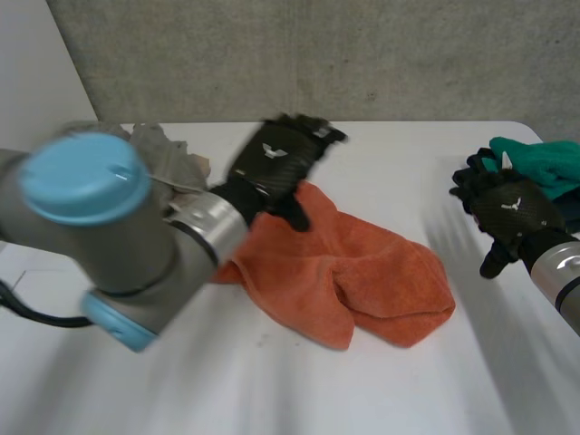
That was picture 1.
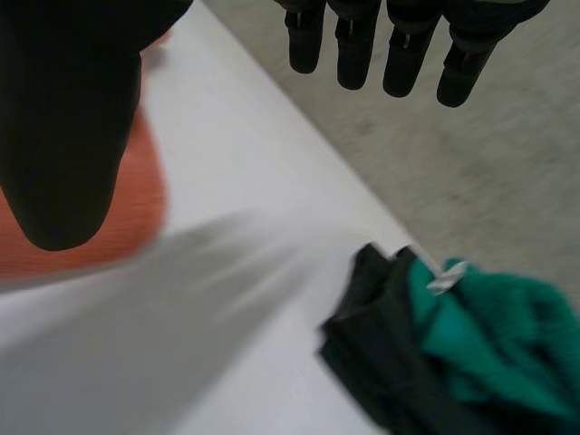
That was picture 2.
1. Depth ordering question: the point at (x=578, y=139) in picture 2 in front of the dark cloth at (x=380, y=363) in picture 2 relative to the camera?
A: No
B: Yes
A
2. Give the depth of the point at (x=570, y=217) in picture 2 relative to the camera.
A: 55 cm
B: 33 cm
A
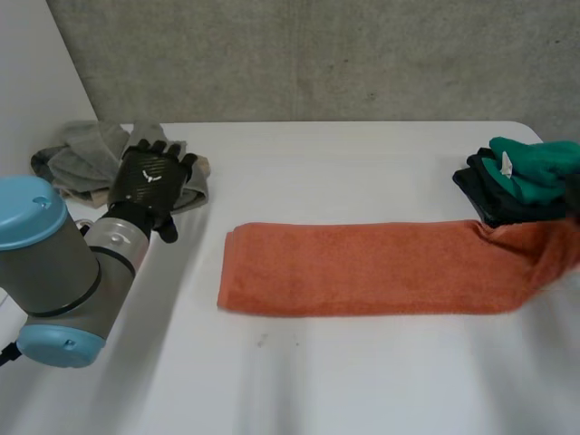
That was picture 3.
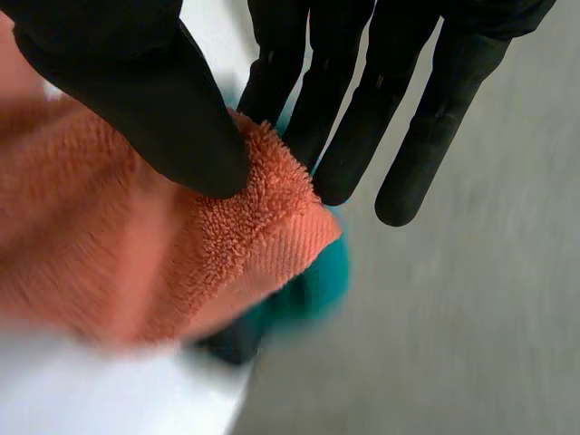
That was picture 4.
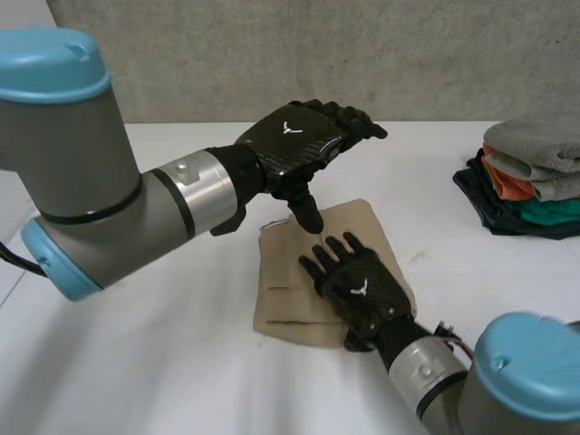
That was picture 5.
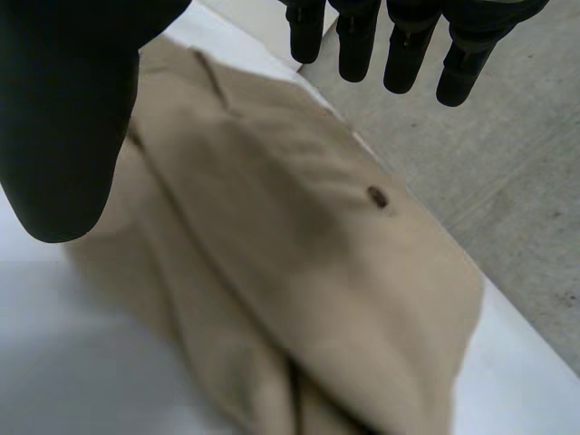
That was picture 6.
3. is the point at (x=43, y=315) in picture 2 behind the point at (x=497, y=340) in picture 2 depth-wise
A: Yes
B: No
B
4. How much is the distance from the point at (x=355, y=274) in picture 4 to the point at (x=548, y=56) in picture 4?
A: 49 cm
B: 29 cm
A
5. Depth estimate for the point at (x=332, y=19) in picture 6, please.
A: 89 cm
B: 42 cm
A
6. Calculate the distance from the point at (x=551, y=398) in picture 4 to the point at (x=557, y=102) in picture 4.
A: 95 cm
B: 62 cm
B
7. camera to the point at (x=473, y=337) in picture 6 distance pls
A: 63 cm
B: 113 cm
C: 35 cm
C
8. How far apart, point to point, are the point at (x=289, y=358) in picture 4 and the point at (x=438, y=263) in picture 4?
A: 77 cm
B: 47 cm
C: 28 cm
B
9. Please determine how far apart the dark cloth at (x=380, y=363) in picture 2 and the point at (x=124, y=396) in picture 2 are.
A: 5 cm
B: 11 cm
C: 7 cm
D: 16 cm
D
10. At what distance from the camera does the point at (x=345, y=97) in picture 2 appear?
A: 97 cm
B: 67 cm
B
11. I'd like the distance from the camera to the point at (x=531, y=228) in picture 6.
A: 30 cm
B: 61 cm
B
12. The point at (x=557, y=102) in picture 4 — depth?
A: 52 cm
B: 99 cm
A
